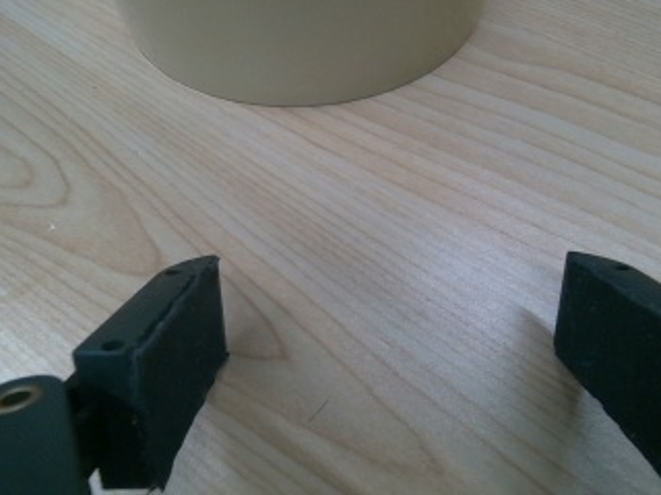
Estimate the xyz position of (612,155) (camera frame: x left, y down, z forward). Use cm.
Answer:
(-8.2, -2.7, 12.6)

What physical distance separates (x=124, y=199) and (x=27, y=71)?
0.230 feet

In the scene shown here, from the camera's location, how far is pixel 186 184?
12.8cm

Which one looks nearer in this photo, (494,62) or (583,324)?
(583,324)

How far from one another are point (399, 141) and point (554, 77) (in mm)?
59

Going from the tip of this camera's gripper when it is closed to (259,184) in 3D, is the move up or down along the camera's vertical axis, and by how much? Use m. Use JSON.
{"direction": "up", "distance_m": 0.024}

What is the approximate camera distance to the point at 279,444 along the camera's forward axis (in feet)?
0.305

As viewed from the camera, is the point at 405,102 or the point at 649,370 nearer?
the point at 649,370

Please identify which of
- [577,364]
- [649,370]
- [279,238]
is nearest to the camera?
[649,370]

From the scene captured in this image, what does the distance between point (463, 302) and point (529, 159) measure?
0.051m

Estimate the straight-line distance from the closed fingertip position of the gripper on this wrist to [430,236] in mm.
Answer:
16

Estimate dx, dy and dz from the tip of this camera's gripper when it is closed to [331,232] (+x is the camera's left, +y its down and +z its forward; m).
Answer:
(0.014, -0.011, 0.006)

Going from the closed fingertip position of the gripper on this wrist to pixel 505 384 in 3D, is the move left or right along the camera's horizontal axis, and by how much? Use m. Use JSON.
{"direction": "right", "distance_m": 0.024}

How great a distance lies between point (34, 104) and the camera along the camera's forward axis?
14.6cm

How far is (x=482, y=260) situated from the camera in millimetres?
112

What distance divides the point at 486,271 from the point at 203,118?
9.5 cm

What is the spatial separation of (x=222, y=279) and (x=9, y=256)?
5.6 cm

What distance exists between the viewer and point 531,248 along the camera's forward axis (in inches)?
4.45

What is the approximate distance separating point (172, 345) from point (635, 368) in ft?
0.232

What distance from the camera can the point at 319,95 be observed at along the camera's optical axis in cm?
13.7

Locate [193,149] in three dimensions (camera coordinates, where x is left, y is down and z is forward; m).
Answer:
(0.040, -0.029, 0.134)

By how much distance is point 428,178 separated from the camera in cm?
12.5

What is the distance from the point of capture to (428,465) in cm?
9.0

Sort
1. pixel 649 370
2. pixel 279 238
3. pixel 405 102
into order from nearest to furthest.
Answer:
pixel 649 370 < pixel 279 238 < pixel 405 102

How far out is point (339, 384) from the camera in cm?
9.9

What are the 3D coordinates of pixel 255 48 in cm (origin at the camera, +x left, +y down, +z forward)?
(2.0, -5.4, 12.3)

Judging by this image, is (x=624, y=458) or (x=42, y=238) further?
(x=42, y=238)
